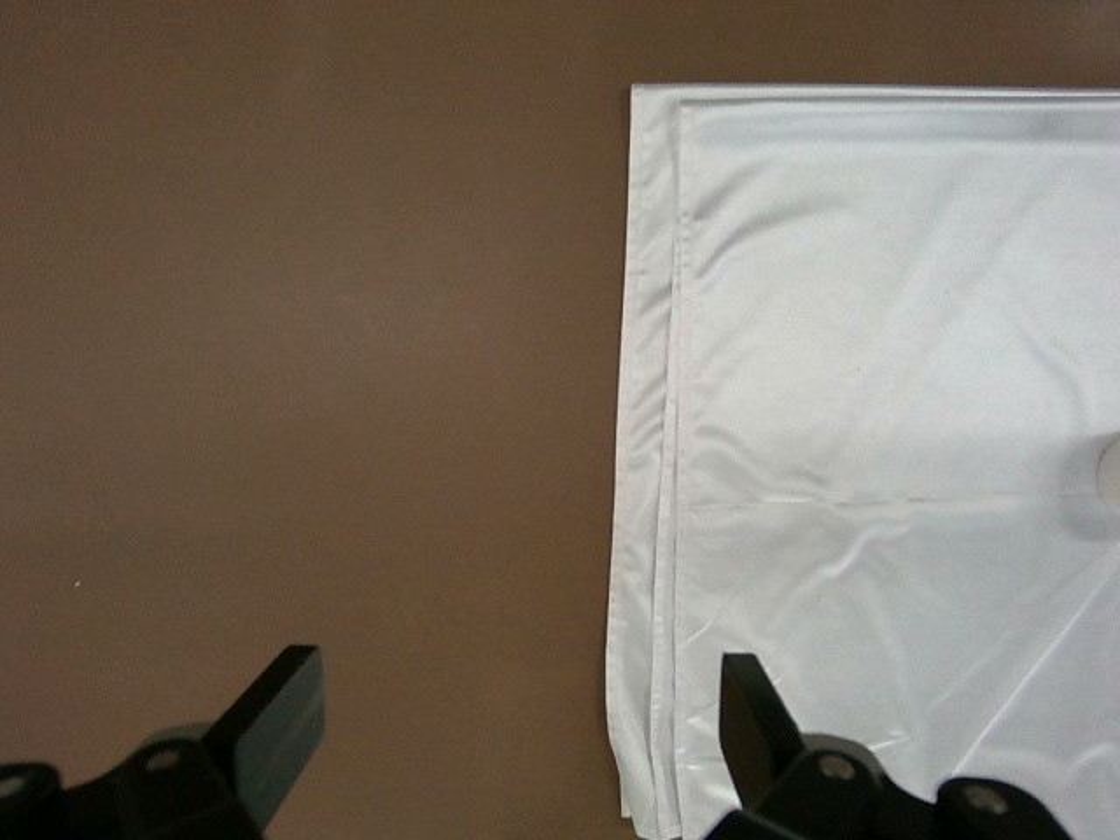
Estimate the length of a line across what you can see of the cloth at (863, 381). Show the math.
True size ≈ 59.3 cm
Endpoints: (863, 90), (863, 741)
Apparent size = 741 − 90 = 651 px
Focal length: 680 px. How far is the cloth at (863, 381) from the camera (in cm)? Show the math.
Depth = focal length × true size ÷ apparent size = 680 × 59.3 ÷ 651 = 61.9 cm
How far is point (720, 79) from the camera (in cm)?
59.1
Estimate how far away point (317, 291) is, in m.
0.62
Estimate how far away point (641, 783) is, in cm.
64.4
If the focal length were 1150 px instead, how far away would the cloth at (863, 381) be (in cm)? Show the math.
Depth = focal length × true size ÷ apparent size = 1150 × 59.3 ÷ 651 = 104.8 cm
